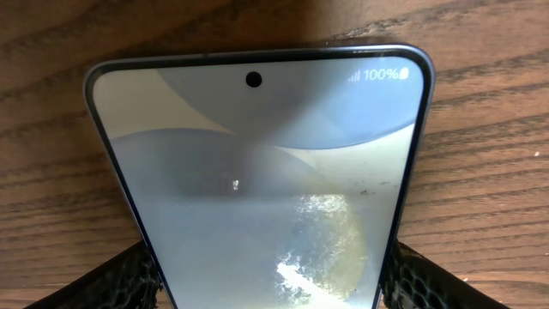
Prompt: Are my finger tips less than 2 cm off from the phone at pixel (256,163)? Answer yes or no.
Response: No

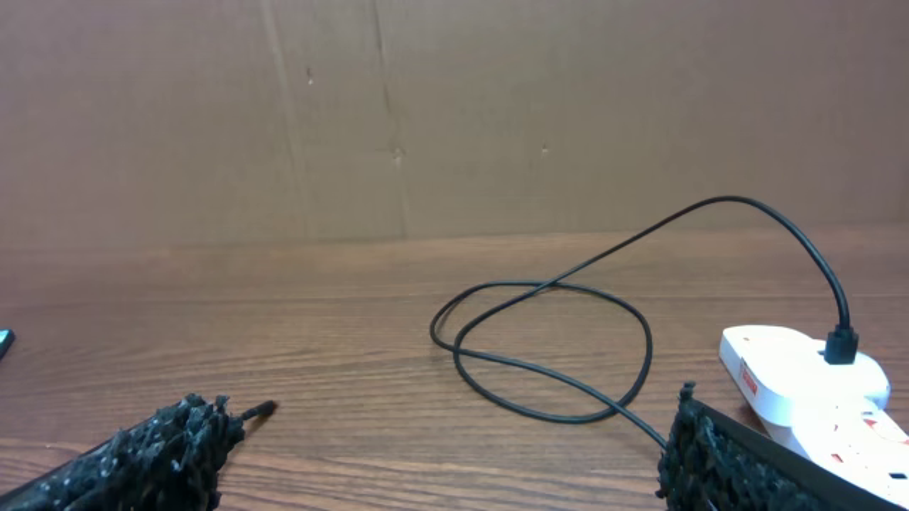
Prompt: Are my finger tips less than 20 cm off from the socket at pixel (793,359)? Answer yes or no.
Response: No

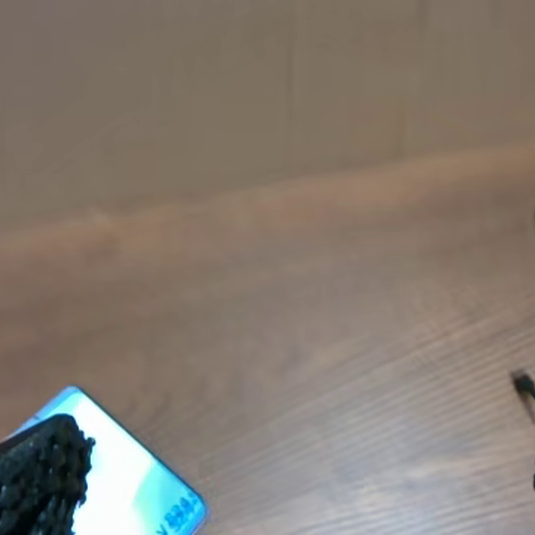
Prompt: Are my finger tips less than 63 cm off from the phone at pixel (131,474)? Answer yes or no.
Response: Yes

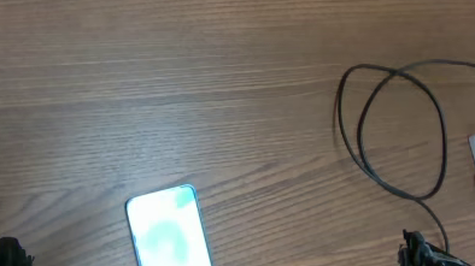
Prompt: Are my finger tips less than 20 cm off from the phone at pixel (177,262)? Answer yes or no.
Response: No

